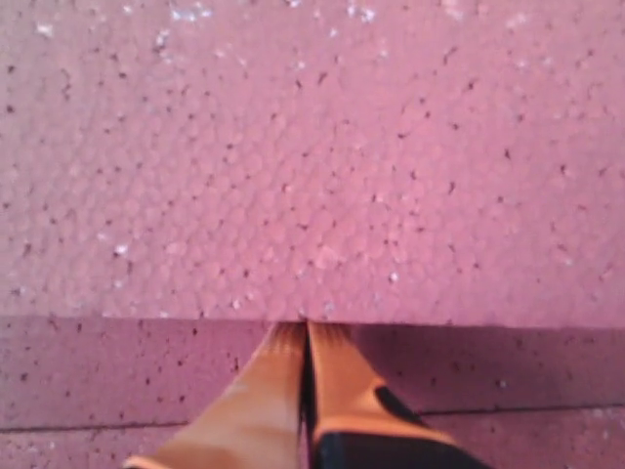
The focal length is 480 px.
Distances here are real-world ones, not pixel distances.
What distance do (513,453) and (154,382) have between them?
10.9 centimetres

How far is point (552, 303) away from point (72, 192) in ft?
0.317

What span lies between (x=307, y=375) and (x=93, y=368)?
84 mm

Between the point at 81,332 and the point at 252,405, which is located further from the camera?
the point at 81,332

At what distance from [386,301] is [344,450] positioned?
0.125 ft

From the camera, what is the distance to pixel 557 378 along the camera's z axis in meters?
0.143

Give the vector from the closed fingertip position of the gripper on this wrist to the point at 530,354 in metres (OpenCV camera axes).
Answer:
(0.066, 0.010, 0.024)

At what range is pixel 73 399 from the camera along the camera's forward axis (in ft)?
0.486

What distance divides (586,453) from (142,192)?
145 millimetres

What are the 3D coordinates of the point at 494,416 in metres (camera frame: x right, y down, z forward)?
(0.054, 0.060, 0.144)

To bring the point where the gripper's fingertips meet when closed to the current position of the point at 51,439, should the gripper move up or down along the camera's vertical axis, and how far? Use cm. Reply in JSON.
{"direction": "down", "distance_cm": 3.7}

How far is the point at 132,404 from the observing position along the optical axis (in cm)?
14.8

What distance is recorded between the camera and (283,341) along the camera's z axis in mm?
95

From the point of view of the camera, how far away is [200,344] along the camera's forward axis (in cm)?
14.7

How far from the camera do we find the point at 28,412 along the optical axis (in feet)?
0.487

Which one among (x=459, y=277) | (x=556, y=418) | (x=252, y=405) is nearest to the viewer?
(x=252, y=405)

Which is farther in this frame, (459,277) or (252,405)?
(459,277)

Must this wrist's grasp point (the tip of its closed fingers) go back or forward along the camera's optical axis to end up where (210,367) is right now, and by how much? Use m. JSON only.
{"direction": "forward", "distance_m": 0.027}

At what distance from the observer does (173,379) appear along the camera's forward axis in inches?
5.81

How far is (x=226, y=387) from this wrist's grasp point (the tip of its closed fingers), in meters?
0.042

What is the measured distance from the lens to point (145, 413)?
0.485ft

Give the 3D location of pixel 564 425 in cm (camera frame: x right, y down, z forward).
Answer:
(7.5, 6.2, 14.3)

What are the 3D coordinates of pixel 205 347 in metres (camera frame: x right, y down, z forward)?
(-0.032, 0.041, 0.147)

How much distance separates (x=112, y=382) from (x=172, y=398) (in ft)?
0.062

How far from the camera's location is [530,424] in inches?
5.64

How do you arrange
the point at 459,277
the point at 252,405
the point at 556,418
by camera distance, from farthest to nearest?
the point at 556,418 > the point at 459,277 > the point at 252,405

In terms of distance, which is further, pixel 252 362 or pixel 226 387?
pixel 226 387
